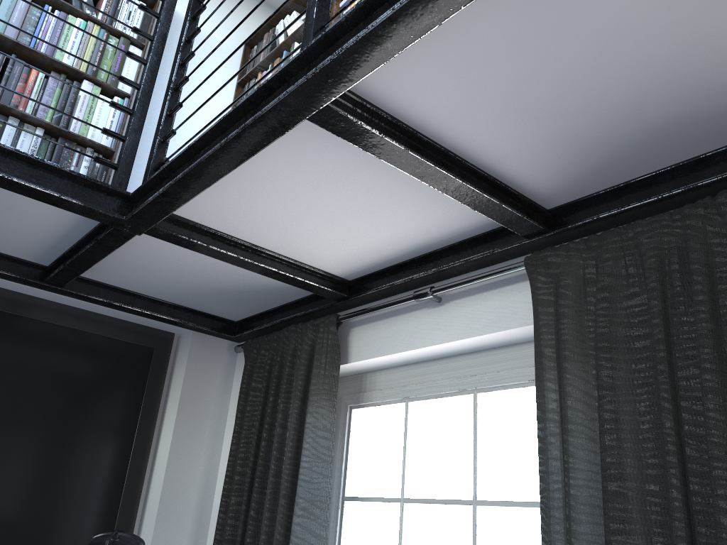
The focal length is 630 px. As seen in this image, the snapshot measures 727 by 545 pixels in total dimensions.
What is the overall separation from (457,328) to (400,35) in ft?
3.74

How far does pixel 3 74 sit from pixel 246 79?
1293mm

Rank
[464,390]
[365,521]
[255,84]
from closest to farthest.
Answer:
1. [255,84]
2. [464,390]
3. [365,521]

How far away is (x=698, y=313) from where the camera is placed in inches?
52.5

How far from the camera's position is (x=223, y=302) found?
9.16 ft

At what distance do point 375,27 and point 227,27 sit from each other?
279 cm

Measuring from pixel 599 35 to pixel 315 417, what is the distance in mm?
1606

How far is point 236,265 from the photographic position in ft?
7.18

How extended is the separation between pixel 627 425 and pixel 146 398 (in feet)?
7.10

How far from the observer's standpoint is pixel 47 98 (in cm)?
256

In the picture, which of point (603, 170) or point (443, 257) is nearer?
point (603, 170)

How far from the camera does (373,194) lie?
1786 mm

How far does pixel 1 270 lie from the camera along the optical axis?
2456 mm

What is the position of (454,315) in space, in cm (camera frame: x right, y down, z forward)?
(30, 22, 205)

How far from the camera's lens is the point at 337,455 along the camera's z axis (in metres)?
2.45

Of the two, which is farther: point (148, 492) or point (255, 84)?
point (148, 492)

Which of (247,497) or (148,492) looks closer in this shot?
(247,497)

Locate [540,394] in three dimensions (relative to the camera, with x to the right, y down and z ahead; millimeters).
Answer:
(452, 375, 1606)

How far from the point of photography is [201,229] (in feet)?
6.79

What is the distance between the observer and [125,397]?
280cm

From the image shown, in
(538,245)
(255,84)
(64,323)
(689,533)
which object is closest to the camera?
(689,533)

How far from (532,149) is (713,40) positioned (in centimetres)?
46

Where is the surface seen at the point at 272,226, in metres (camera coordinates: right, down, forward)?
(-0.29, -0.07, 2.04)
